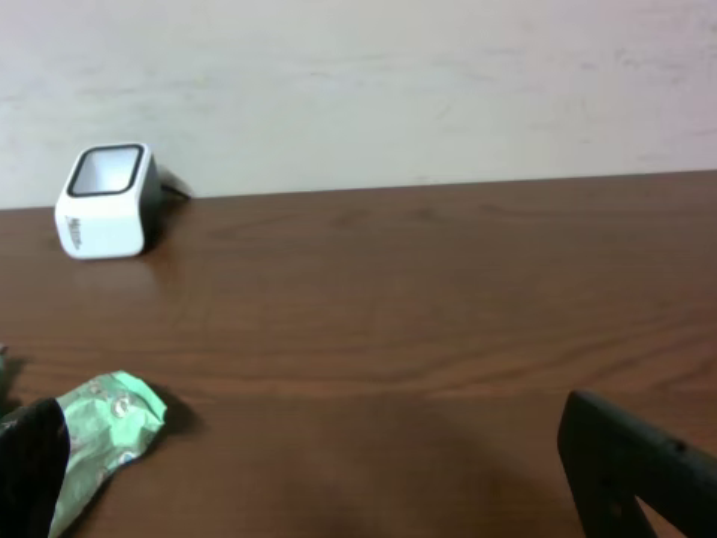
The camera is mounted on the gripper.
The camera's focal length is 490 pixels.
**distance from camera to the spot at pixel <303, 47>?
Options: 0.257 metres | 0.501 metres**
0.501 metres

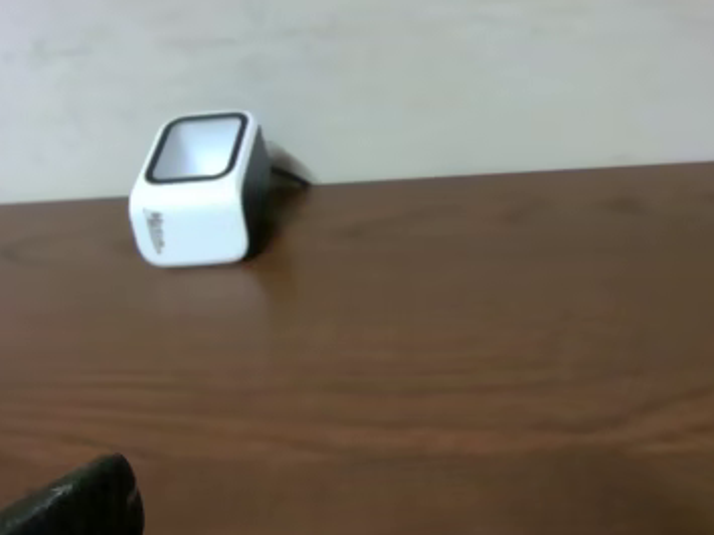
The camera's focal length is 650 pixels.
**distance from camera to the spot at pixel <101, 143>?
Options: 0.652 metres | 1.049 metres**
0.652 metres

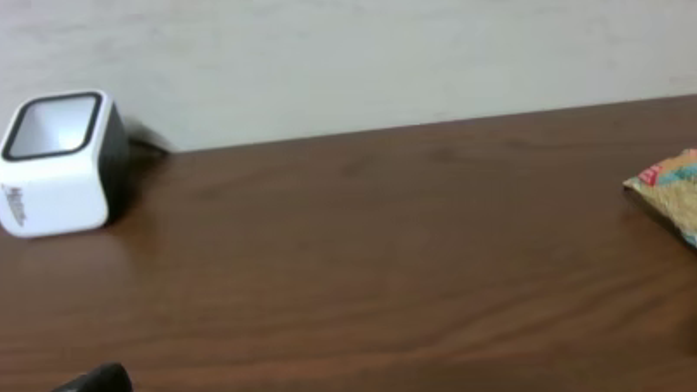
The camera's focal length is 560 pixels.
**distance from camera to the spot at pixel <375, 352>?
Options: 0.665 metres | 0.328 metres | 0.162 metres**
0.328 metres

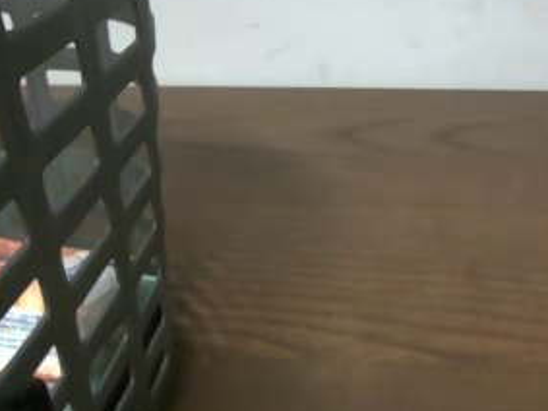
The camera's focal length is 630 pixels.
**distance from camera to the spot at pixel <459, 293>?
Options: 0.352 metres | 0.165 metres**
0.352 metres

